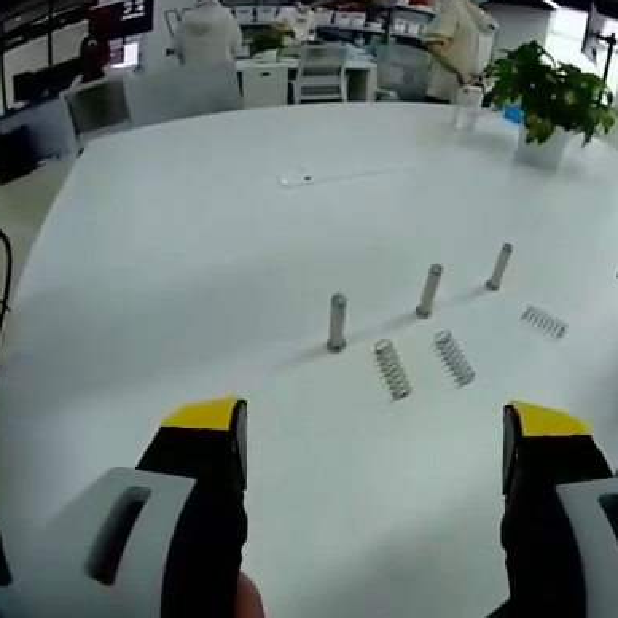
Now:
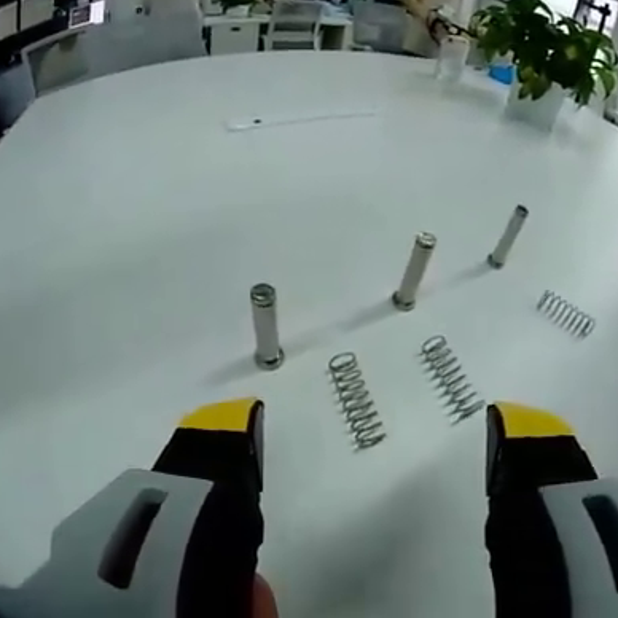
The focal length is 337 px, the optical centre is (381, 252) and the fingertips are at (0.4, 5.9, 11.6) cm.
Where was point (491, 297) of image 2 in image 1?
[488, 310]
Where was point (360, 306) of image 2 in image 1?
[394, 314]
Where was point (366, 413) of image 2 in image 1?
[399, 378]
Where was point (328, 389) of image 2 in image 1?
[374, 364]
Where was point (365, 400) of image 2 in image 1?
[398, 370]
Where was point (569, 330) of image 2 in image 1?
[548, 333]
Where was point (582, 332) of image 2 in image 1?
[559, 333]
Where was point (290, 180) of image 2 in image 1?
[337, 227]
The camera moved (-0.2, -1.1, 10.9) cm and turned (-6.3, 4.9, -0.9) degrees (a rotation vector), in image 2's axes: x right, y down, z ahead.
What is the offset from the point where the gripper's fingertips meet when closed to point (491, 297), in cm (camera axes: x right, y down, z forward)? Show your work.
Same point in image 1: (488, 310)
Lens distortion: small
Corrected for the turn = (488, 310) rotated by (6.3, -4.9, 0.9) degrees = (455, 273)
Disparity in x = 455 - 491 = -36 px
Pixels from centre = 455 - 381 = 74 px
Depth = (focal length × move right - pixels from centre × move ahead) / disparity = (337 × (-0.2) - 74 × 10.9) / (-36) = (-67.4 - 806.6) / (-36) = -874 / (-36) = 24.3 cm
Right of the camera ≈ 8.3 cm
Down from the camera ≈ 3.4 cm
Offset = (right, down, depth) - fingertips = (8.3, 3.4, 24.3) - (0.4, 5.9, 11.6) = (7.9, -2.5, 12.7) cm
Between the fingers? no
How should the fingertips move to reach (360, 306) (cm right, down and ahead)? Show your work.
Same point in image 1: (394, 314)
Lens distortion: small
Corrected for the turn = (394, 314) rotated by (6.3, -4.9, 0.9) degrees = (364, 276)
Disparity in y = 276 - 306 = -30 px
Pixels from centre = 276 - 252 = 24 px
Depth = (focal length × move down - pixels from centre × move ahead) / disparity = (337 × (-1.1) - 24 × 10.9) / (-30) = (-370.7 - 261.6) / (-30) = -632.3 / (-30) = 21.1 cm
Right of the camera = (x - centre x) × depth / focal length = (360 - 381) × 21.1 / 337 = -1.3 cm
Down from the camera = (y - centre y) × depth / focal length = (306 - 252) × 21.1 / 337 = 3.4 cm
Offset = (right, down, depth) - fingertips = (-1.3, 3.4, 21.1) - (0.4, 5.9, 11.6) = (-1.7, -2.5, 9.5) cm
Between the fingers? no
